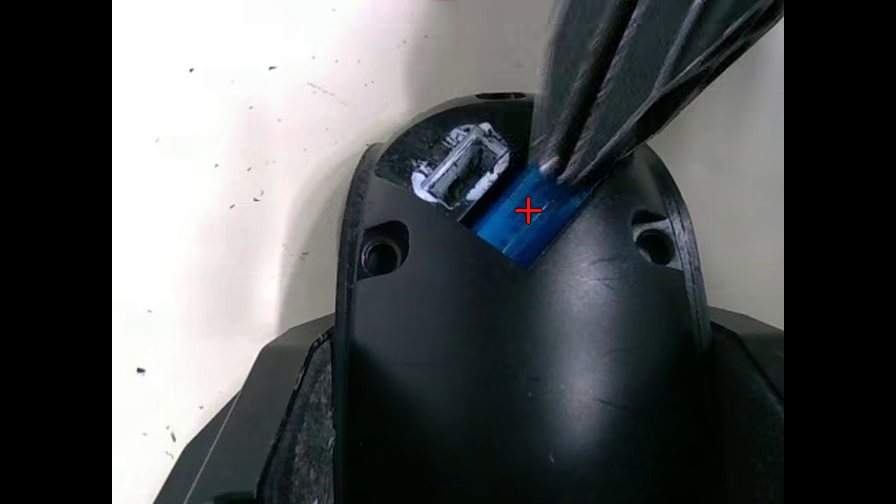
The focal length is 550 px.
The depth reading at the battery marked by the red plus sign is 8 centimetres.
